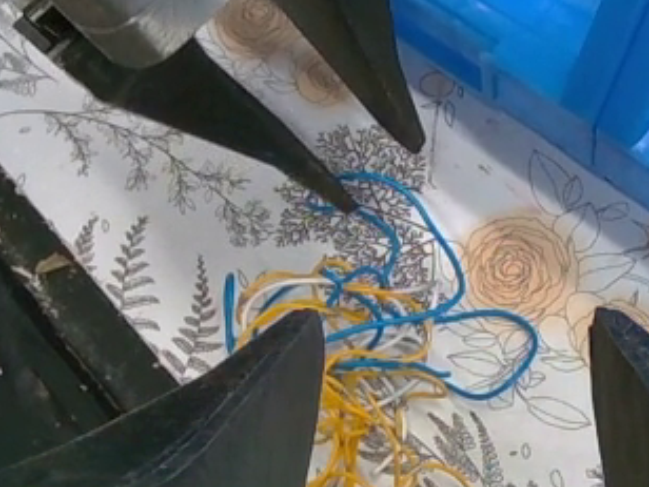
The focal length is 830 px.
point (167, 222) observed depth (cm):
32
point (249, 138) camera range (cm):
21
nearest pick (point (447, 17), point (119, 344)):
point (447, 17)
